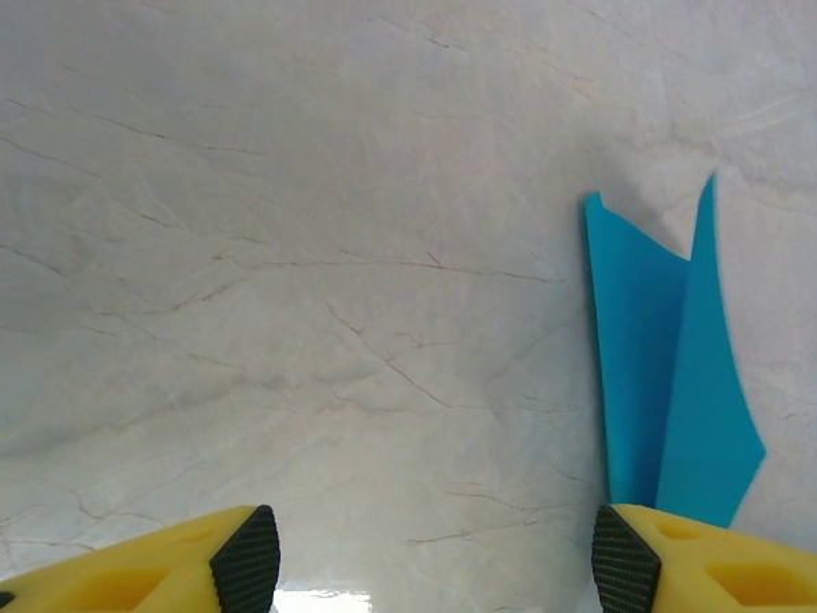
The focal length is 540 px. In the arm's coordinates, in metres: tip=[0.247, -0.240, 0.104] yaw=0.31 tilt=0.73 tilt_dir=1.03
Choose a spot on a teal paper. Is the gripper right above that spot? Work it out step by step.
Teal paper: at (652, 315)
Going straight down, the gripper lands at: (275, 445)
Offset right in the image ≈ 0.172 m
Offset up in the image ≈ 0.041 m
Image right, in the arm's axes = (cos(yaw), sin(yaw)) = (cos(0.31), sin(0.31)) = (0.952, 0.305)
Image up, in the arm's axes = (-sin(yaw), cos(yaw)) = (-0.305, 0.952)
Move = offset right × image right + offset up × image up = 0.172 × (0.952, 0.305) + 0.041 × (-0.305, 0.952) = (0.151, 0.091) m
New position = tip + move = (0.247, -0.240) + (0.151, 0.091) = (0.398, -0.149) m
Length of the move = √(0.151² + 0.091²) = 0.176 m
Lined up (within 0.02 m)? 0.176 ≥ 0.02, so no
